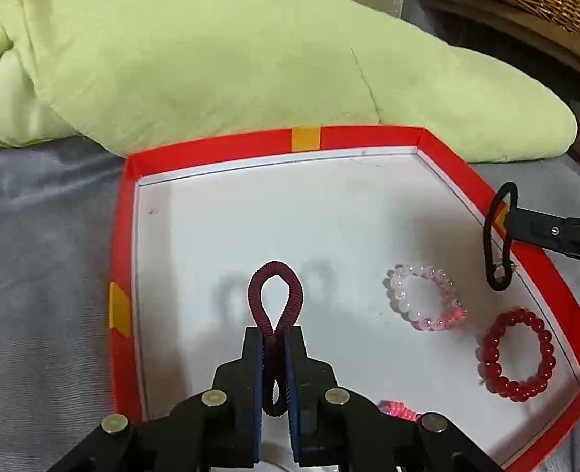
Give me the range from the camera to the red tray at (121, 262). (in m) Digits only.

0.152

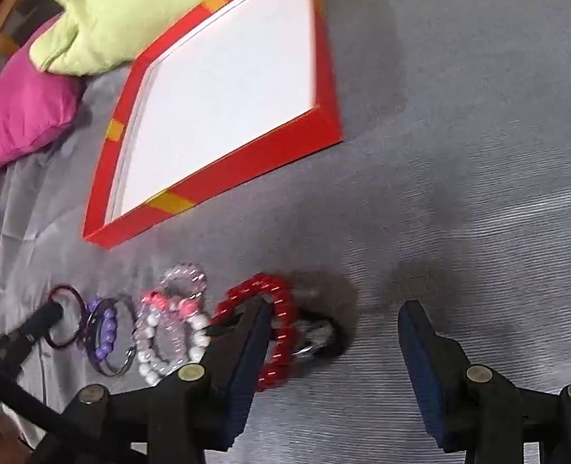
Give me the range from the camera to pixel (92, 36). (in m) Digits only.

0.377

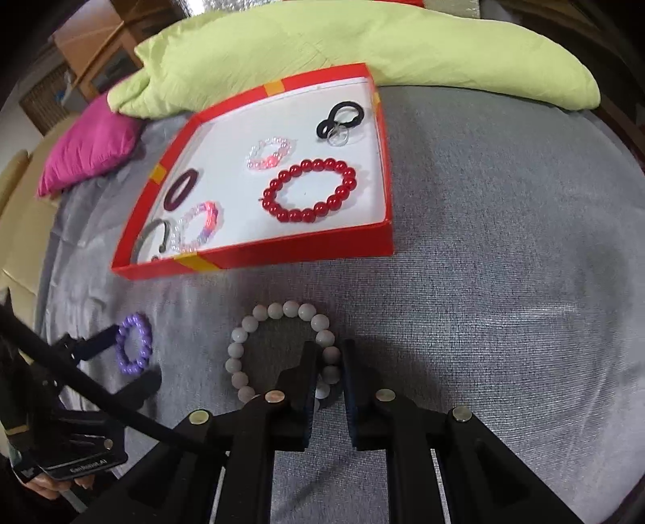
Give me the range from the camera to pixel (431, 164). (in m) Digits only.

0.158

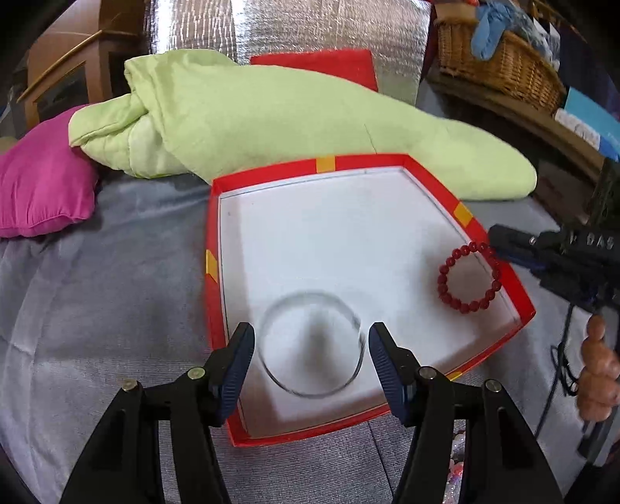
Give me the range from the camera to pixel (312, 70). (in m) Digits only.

0.564

